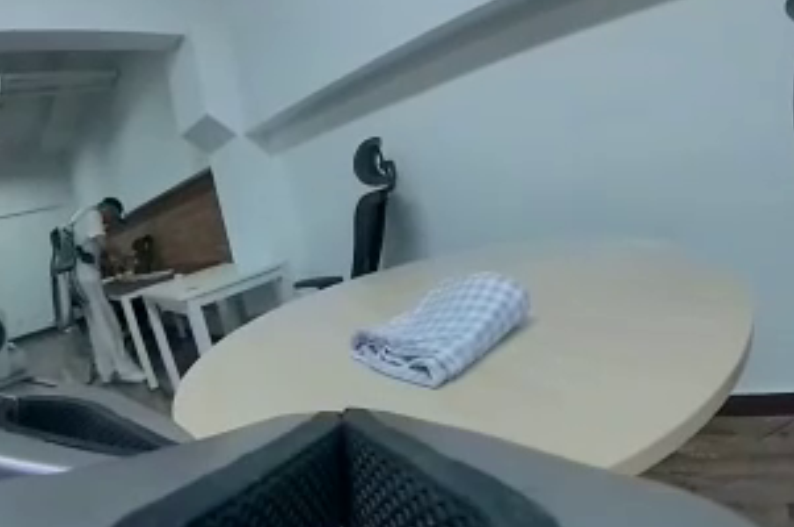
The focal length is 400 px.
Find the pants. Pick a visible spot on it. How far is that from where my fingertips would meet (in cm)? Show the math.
Where the fingertips would meet: pixel (320, 404), depth ~ 10.7 cm
Pants: pixel (441, 325), depth ~ 53.6 cm
Ahead = object depth - fingertip depth = 53.6 - 10.7 = 42.9 cm
Right of the fingertips ~ 14.0 cm
Down from the fingertips ~ 9.8 cm
Straight-line distance = sqrt(ahead**2 + right**2 + down**2) = sqrt(42.9**2 + 14.0**2 + 9.8**2) = 46.2 cm
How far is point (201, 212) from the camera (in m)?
3.072
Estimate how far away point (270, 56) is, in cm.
190.1
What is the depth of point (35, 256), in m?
4.902
